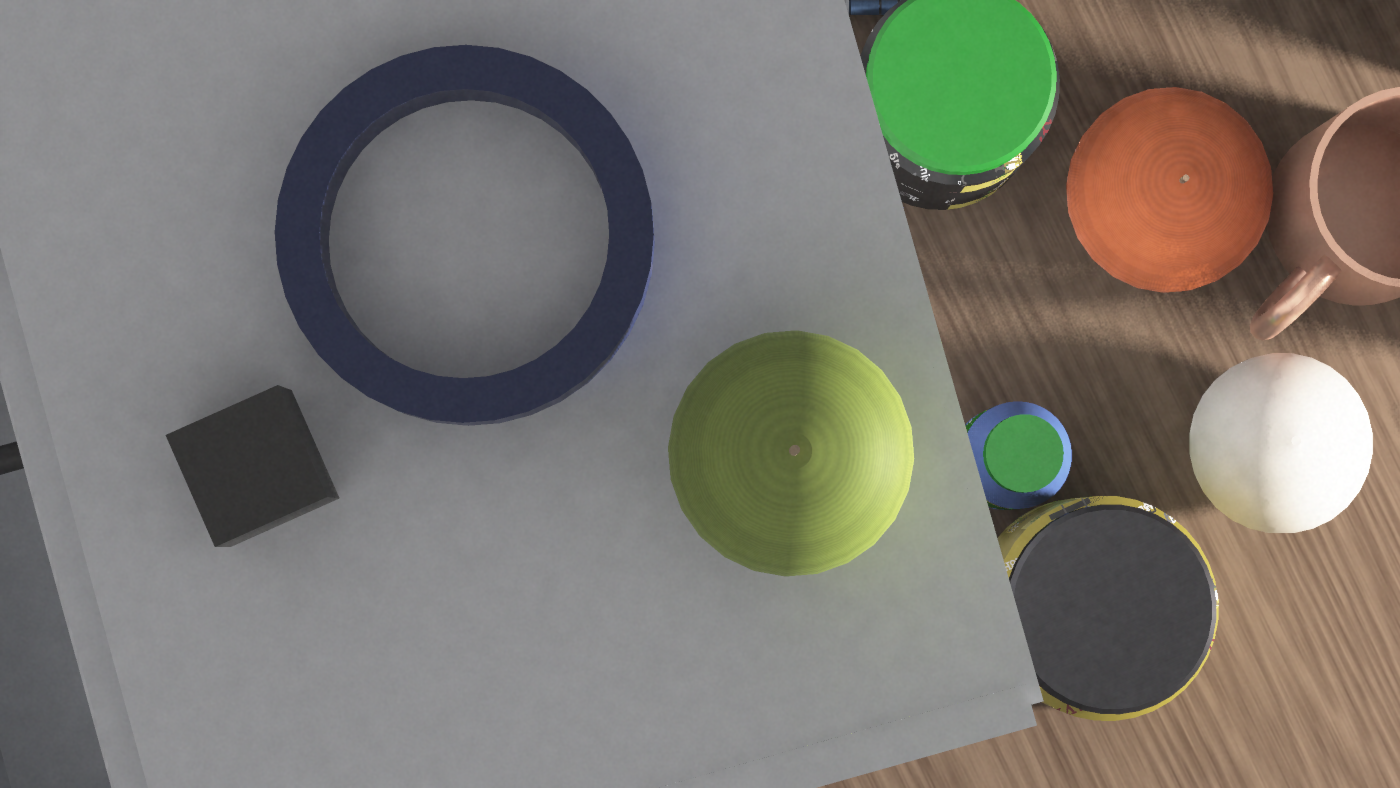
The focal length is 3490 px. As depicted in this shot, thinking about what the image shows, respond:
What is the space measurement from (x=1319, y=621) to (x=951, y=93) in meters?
0.287

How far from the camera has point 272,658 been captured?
0.935m

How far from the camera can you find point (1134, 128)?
137.2 cm

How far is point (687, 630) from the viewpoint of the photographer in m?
0.936

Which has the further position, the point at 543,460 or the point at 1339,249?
the point at 1339,249

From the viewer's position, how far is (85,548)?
936 millimetres

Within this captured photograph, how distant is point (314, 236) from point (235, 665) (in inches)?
4.64

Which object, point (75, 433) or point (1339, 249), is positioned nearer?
point (75, 433)

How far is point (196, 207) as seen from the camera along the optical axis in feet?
3.085

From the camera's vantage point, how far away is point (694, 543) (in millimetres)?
937

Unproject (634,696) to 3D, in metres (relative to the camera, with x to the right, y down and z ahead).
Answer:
(-0.018, 0.081, 0.935)

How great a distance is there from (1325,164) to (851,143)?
540mm

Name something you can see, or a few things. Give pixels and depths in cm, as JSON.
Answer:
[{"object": "jar", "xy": [1110, 604], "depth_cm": 131.4}]

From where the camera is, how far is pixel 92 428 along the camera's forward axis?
938mm

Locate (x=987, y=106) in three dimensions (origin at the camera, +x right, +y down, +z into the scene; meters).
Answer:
(0.108, -0.108, 1.312)

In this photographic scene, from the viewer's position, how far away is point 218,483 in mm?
905

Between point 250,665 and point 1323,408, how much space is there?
56.9 cm
